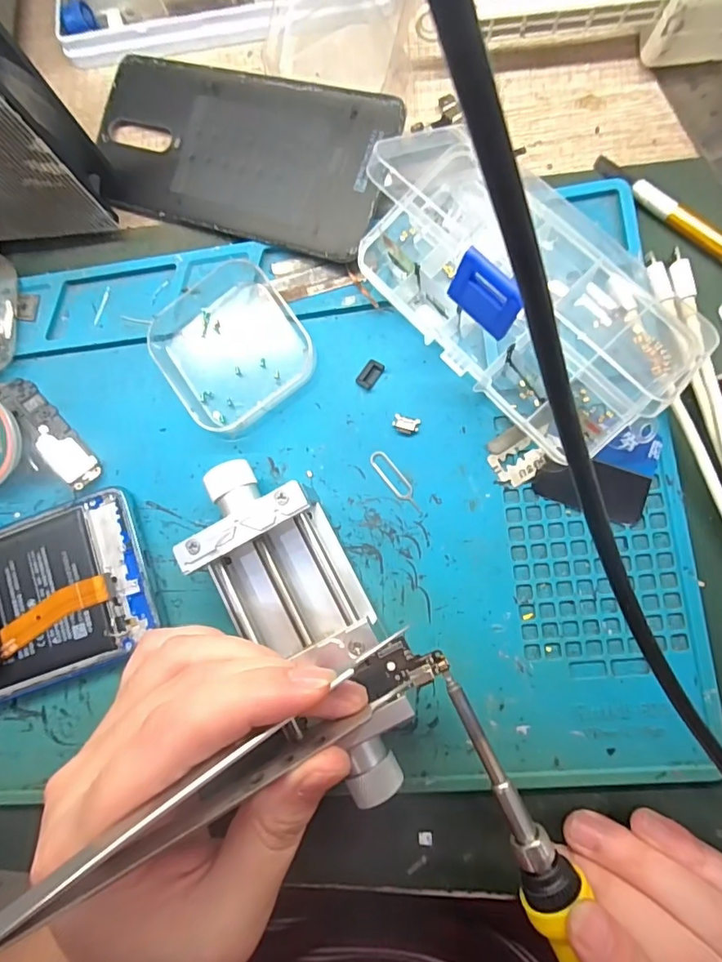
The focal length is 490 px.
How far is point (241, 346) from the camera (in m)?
0.223
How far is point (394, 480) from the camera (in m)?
0.214
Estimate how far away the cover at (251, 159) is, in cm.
23.4
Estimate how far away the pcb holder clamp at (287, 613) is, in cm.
19.8
